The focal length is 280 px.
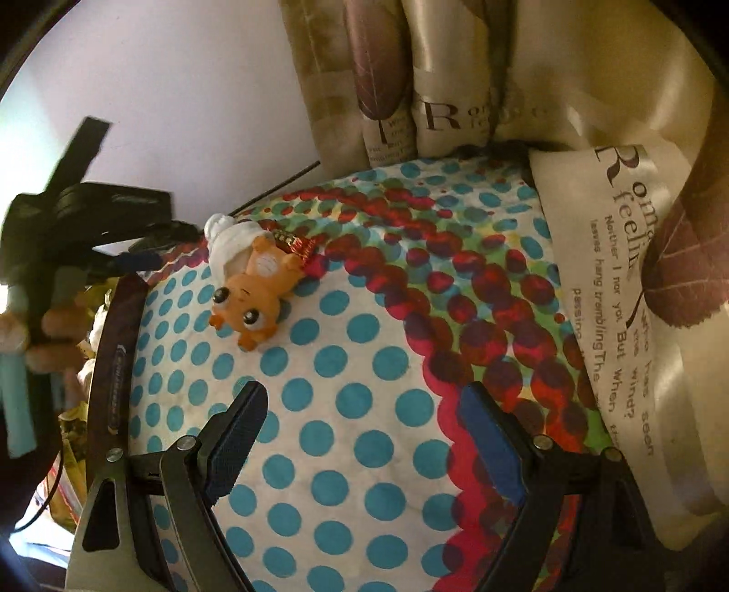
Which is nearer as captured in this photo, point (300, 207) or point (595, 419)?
point (595, 419)

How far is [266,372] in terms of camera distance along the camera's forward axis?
7.58 inches

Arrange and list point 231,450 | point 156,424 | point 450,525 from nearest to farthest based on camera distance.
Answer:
1. point 231,450
2. point 450,525
3. point 156,424

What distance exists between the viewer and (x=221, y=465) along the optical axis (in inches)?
2.52

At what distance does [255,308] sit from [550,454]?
193 millimetres

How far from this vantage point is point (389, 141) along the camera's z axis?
0.908ft

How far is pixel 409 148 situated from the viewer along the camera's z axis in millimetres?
293

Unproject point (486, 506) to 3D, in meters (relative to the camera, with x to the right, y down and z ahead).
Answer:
(0.065, 0.113, 0.119)

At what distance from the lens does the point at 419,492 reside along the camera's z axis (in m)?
0.13

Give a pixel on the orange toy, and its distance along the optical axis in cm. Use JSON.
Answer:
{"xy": [253, 301], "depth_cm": 19.0}

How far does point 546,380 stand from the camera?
0.15 m

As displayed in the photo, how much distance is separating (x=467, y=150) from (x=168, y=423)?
0.43 meters

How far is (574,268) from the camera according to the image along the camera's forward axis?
174 mm

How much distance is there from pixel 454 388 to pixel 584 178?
21.4cm

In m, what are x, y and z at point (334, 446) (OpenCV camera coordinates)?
(-0.024, 0.086, 0.156)

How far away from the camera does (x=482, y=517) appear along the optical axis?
0.12 meters

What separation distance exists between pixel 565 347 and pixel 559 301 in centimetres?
3.9

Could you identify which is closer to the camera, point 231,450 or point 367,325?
point 231,450
